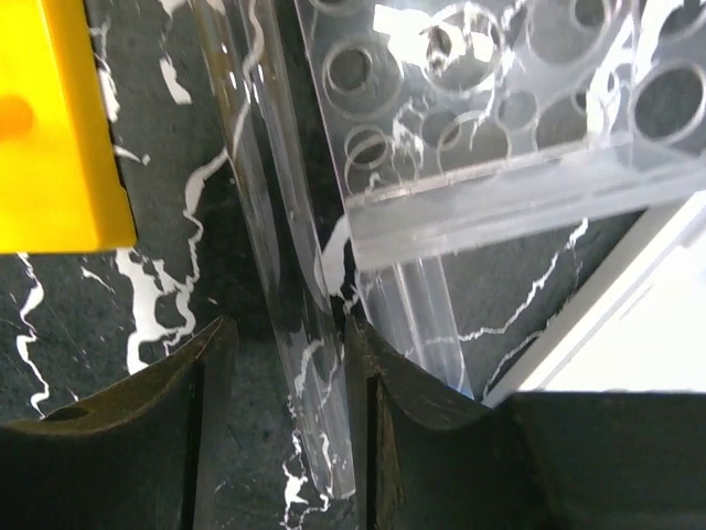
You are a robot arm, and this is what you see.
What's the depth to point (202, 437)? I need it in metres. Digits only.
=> 0.096
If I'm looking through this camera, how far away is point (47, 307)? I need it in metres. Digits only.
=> 0.140
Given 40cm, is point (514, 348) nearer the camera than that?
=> yes
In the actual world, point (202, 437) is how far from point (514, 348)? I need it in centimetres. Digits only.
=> 10.6
